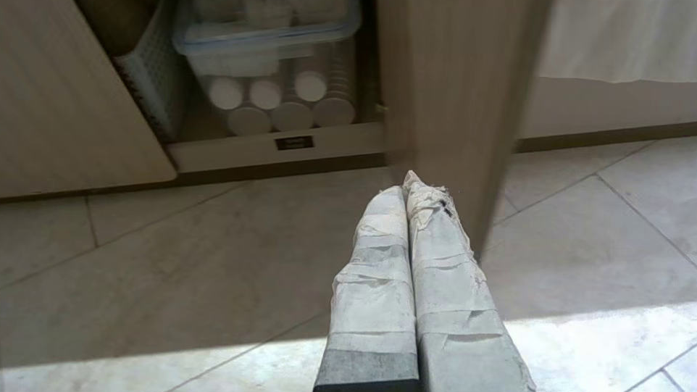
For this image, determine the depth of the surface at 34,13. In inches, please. It's 24.9 inches away.
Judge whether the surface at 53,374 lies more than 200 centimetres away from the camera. no
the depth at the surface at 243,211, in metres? Its depth is about 0.910 metres.
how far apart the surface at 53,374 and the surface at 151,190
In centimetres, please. Roughly 37.6 centimetres.
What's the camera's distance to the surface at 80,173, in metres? The depth is 0.879 metres.
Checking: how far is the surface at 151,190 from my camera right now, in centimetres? Roughly 96.4 centimetres from the viewpoint.
